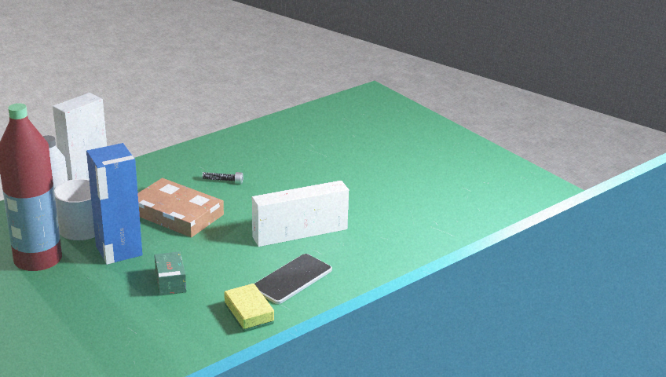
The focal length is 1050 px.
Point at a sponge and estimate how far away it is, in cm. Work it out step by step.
Position in the image: (249, 307)
Opposite edges: (233, 318), (263, 297)
Span in the image = √((263 − 233)² + (318 − 297)²) = 37 px
True span ≈ 6.3 cm
Depth = focal length × true span / span in the image = 1050 × 6.3 / 37 = 178.8 cm
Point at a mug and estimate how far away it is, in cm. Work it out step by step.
Position in the image: (75, 210)
Opposite edges: (71, 180), (77, 239)
Span in the image = √((77 − 71)² + (239 − 180)²) = 59 px
True span ≈ 12.1 cm
Depth = focal length × true span / span in the image = 1050 × 12.1 / 59 = 215.3 cm
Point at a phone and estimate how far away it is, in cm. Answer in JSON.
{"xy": [292, 278], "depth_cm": 191.0}
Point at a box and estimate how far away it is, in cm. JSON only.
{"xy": [178, 207], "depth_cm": 205.9}
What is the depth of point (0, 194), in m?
3.42
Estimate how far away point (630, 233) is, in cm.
176.2
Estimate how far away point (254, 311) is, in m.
1.79
